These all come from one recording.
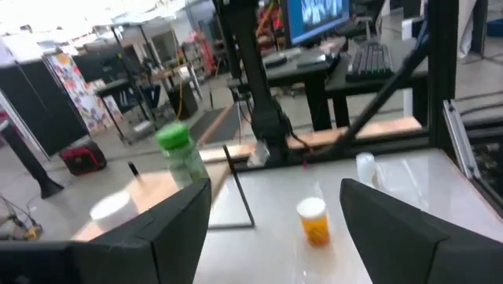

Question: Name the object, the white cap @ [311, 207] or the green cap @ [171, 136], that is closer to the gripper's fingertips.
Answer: the green cap

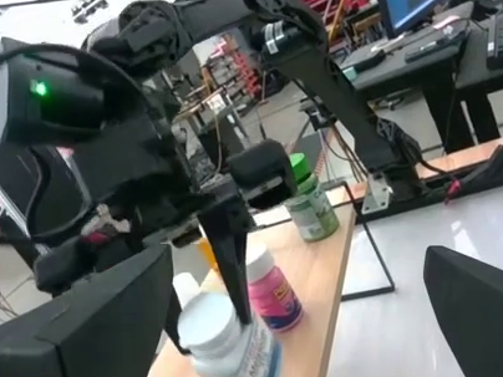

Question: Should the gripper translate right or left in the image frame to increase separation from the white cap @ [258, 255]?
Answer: right

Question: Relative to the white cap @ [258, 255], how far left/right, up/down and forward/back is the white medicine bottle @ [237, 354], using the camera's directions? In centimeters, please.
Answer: 1.2 cm left, 4.9 cm down, 8.6 cm back

